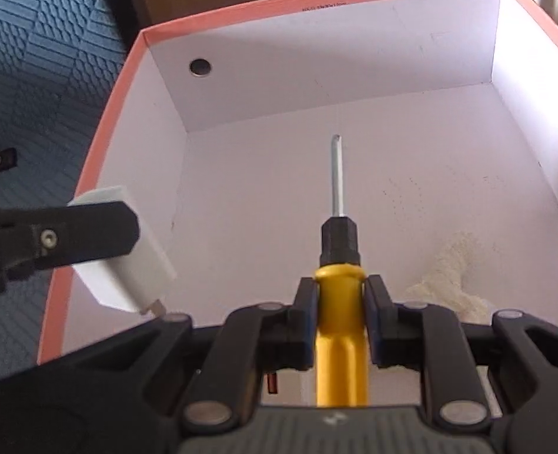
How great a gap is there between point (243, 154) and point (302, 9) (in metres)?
0.133

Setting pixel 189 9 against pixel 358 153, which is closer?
pixel 358 153

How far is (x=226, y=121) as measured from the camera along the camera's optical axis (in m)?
0.397

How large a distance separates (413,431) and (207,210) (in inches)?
12.07

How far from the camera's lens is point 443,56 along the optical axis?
1.108 ft

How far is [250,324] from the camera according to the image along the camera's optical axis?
8.9cm

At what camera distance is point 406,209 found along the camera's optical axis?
1.012 ft

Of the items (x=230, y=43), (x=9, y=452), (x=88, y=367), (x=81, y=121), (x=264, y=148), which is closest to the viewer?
(x=9, y=452)

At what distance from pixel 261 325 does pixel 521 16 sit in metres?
0.308

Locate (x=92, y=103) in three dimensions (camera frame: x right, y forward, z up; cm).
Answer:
(-20.0, 41.9, 12.3)

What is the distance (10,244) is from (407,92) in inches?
13.95

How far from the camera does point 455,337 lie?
0.260 feet

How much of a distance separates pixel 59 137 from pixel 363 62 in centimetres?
33.9

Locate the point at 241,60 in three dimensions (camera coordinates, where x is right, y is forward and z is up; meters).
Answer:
(-0.034, 0.344, 0.137)

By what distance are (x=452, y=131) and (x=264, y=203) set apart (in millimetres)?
167

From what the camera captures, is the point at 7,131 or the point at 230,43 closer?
the point at 230,43

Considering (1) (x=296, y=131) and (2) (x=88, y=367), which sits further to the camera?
(1) (x=296, y=131)

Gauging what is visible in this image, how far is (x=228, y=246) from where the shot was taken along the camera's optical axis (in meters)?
0.325

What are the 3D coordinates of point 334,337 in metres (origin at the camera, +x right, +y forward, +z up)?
(0.015, 0.119, -0.031)

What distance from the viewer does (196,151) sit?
388 millimetres

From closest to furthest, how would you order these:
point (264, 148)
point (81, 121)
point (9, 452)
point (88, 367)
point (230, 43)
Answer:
point (9, 452)
point (88, 367)
point (230, 43)
point (264, 148)
point (81, 121)

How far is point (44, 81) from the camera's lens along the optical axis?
0.398 metres

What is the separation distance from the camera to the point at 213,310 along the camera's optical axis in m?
0.298
